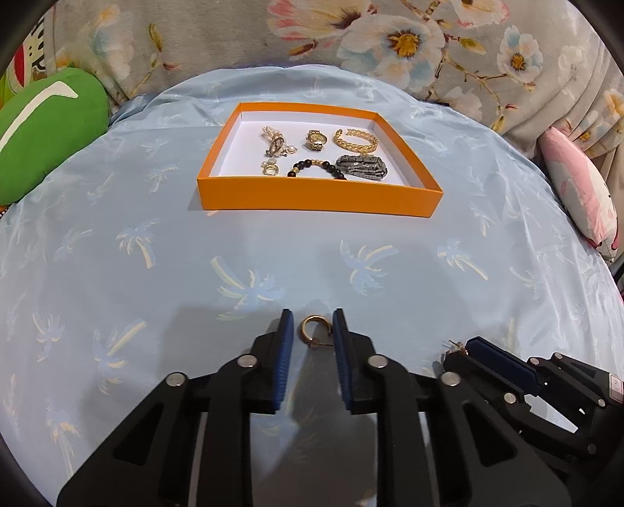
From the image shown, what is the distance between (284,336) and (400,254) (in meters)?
0.116

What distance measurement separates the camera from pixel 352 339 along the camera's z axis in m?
0.095

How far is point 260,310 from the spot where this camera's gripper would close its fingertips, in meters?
0.029

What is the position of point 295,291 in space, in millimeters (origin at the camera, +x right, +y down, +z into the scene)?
(-10, 23, 142)

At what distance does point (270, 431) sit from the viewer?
0.089 meters

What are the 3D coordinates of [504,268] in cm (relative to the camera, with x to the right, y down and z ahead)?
(18.9, 1.5, 17.9)

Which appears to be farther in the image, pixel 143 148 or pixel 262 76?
pixel 262 76

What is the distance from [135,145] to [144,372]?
0.301 meters

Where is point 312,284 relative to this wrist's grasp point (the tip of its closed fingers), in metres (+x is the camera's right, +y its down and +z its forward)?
(0.000, -0.016, 0.017)

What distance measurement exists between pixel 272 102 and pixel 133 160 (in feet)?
0.673

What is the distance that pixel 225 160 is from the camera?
0.750 ft

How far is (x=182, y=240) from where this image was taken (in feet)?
0.516

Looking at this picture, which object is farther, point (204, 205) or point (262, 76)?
point (262, 76)

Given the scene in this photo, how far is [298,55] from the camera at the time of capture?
338 mm

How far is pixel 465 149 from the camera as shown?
324 millimetres

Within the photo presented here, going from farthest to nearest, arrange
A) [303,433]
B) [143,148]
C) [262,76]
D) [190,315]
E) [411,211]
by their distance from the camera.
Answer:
[262,76]
[143,148]
[411,211]
[190,315]
[303,433]

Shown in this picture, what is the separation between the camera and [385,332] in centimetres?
13.1

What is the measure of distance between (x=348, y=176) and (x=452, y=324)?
169 millimetres

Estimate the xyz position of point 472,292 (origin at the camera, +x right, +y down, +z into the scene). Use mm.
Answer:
(126, 31, 157)

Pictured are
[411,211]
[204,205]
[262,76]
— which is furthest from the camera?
[262,76]

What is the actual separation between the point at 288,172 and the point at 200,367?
7.41 inches

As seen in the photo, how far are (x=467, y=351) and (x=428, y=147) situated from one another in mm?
321

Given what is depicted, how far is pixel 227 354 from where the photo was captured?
111 millimetres

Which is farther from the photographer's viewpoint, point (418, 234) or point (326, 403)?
point (418, 234)

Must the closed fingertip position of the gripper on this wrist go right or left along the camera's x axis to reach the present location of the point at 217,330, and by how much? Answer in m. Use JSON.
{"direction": "left", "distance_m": 0.052}

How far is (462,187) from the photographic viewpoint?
0.264 metres

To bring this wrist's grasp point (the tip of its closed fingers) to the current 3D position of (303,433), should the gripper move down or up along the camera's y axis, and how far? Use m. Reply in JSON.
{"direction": "down", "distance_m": 0.050}
